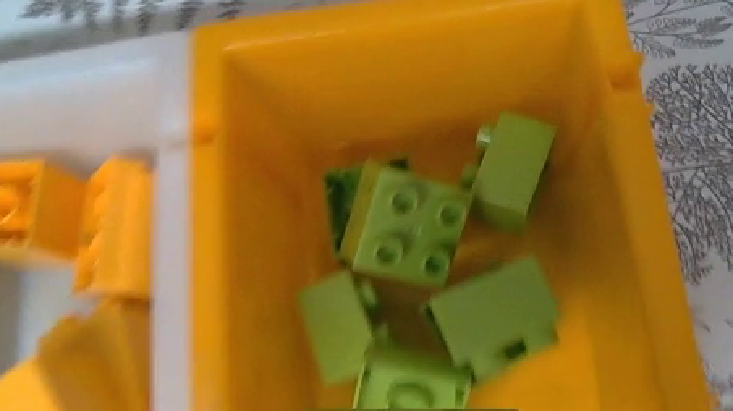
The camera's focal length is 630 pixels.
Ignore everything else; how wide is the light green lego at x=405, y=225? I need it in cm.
3.4 cm.
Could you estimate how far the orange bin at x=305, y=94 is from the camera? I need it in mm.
200 mm.
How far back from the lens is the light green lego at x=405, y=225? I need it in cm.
19.2 cm.
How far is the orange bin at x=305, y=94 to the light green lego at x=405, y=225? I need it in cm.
5.3 cm.
